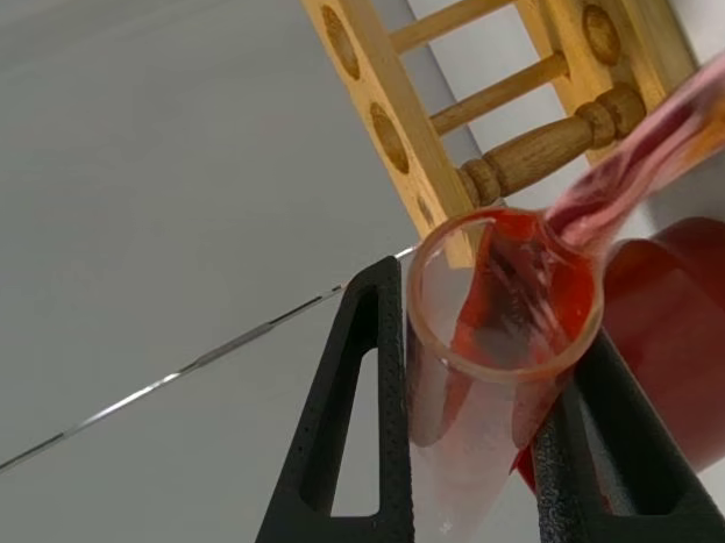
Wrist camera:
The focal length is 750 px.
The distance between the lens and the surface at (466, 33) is 37.1 cm.
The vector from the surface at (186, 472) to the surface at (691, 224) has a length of 30.0 cm.
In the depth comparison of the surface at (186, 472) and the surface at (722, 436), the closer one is the surface at (722, 436).
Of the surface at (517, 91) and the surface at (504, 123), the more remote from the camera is the surface at (504, 123).
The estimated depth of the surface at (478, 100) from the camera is 25.2 cm.
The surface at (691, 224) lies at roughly 24.6 cm from the camera.
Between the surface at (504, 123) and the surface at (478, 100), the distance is 12.9 cm.
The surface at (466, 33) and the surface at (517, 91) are 12.6 cm apart.
